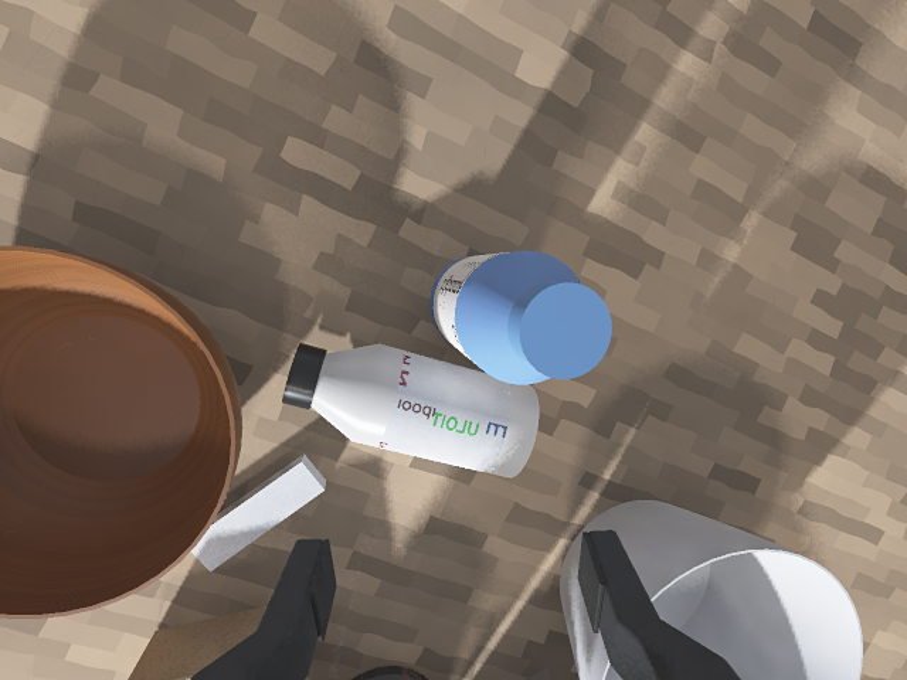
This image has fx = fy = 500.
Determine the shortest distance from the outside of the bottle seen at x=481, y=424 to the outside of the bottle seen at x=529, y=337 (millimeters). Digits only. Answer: 7
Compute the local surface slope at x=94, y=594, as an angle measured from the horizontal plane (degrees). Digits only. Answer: 87
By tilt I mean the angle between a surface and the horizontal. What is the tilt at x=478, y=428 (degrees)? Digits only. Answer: 5
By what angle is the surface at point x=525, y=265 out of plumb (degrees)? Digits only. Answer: 27
